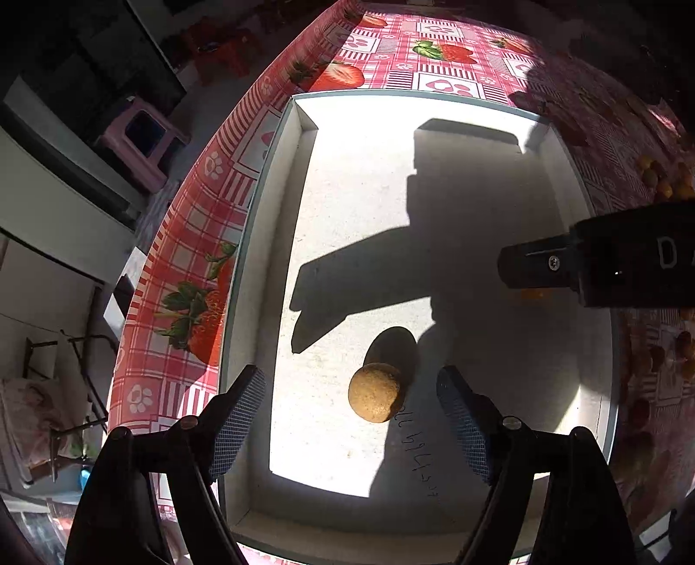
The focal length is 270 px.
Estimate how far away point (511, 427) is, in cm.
6.6
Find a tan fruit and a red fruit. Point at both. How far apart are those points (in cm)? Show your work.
Tan fruit: at (375, 397), depth ≈ 11.3 cm
Red fruit: at (336, 75), depth ≈ 21.5 cm
Offset in the image plane ≈ 28.2 cm
Depth offset = 21.5 - 11.3 = 10.2 cm
Total distance = √(offset in the image plane² + depth offset²) = √(28.2² + 10.2²) = 30.0 cm
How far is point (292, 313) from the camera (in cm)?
14.9
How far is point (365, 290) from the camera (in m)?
0.147
